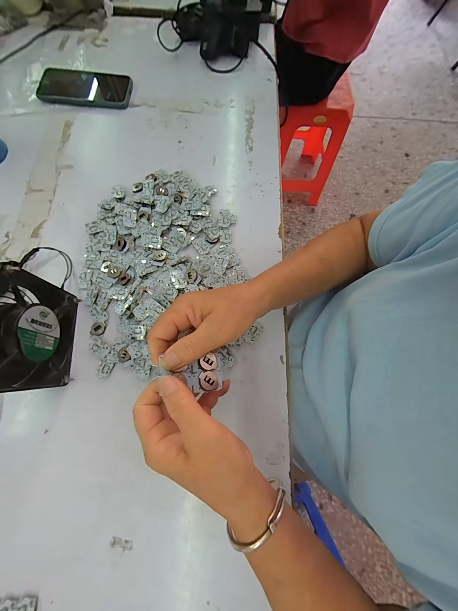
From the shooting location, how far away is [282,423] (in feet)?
0.97

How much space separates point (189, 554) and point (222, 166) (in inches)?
20.93

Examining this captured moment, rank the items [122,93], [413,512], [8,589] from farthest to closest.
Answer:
[122,93] > [8,589] > [413,512]

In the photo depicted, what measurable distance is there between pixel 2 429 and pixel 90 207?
1.052ft

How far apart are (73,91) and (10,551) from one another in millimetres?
686

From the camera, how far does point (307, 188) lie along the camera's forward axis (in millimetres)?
1212

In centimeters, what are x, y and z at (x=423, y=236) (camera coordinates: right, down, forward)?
(18.9, -6.8, 22.7)

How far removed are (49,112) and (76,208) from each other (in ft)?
0.67

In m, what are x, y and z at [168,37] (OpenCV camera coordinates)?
(-0.119, -0.527, 0.456)

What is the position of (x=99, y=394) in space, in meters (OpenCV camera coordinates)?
(-0.166, 0.114, 0.297)

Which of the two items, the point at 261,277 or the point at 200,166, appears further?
the point at 200,166

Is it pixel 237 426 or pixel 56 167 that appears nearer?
pixel 237 426

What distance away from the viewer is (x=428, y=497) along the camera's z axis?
0.560ft

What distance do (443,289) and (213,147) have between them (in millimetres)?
396

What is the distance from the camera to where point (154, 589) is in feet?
0.81

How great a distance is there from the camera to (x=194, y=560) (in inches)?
10.11

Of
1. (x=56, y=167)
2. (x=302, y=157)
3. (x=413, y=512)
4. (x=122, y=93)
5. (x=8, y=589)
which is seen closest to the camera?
(x=413, y=512)

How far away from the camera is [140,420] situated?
0.618 ft

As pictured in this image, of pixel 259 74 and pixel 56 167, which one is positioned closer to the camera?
pixel 56 167

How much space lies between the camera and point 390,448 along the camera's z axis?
0.20 m

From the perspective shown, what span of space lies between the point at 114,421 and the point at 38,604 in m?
0.18

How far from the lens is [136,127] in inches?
16.23

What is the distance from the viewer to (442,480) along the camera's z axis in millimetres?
169
